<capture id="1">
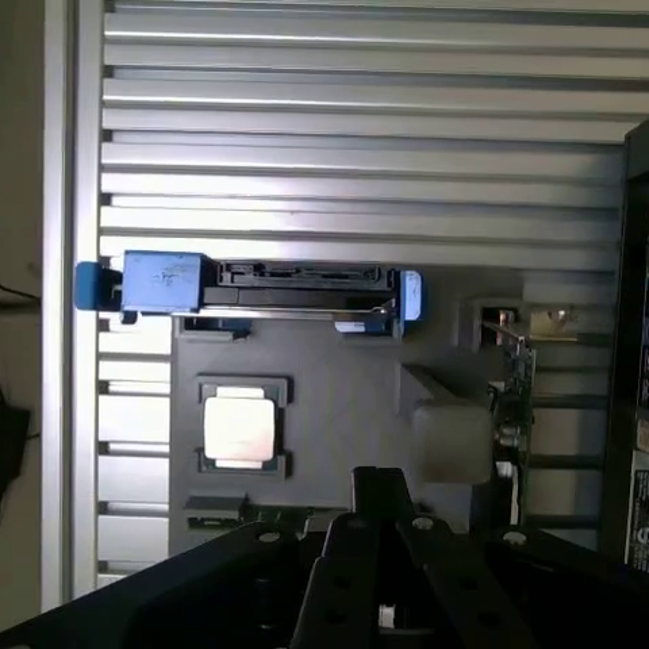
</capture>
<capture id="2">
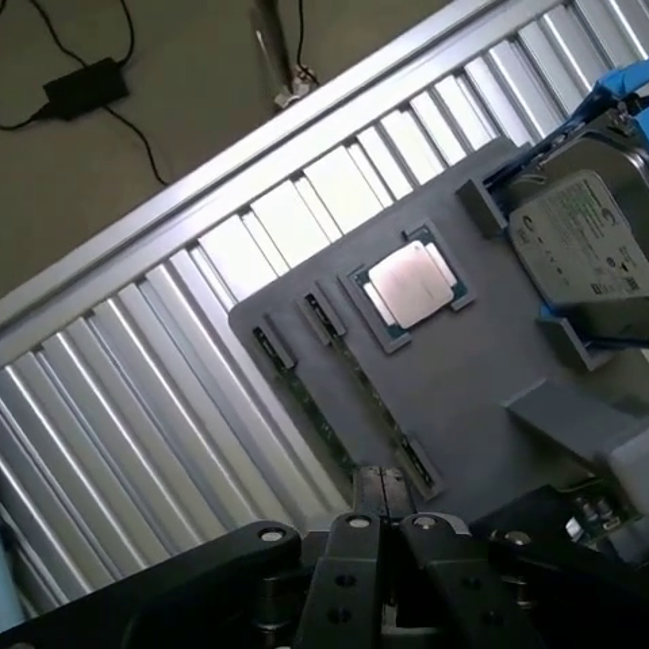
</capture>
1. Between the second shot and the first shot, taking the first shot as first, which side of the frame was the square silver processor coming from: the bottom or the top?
The bottom.
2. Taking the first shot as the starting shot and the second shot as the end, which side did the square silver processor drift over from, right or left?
Left.
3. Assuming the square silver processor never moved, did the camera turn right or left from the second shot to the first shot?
Right.
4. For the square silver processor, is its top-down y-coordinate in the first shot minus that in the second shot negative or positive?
Positive.
